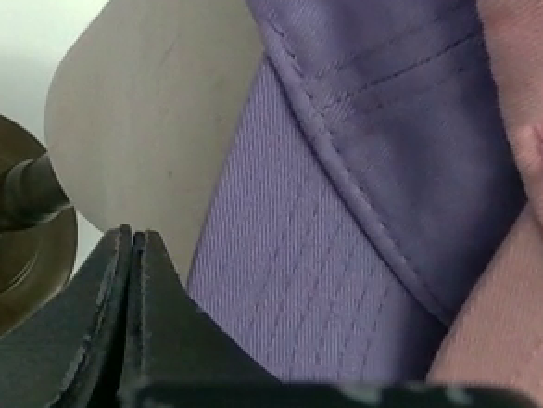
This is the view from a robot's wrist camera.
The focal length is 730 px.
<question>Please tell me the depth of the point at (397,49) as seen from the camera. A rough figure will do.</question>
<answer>5 inches</answer>
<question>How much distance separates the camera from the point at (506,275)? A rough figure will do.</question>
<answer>5 inches</answer>
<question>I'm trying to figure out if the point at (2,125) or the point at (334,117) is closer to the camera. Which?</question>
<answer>The point at (334,117)</answer>
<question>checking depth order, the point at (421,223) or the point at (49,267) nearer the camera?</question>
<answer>The point at (421,223)</answer>
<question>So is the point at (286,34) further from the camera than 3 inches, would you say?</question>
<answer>Yes</answer>
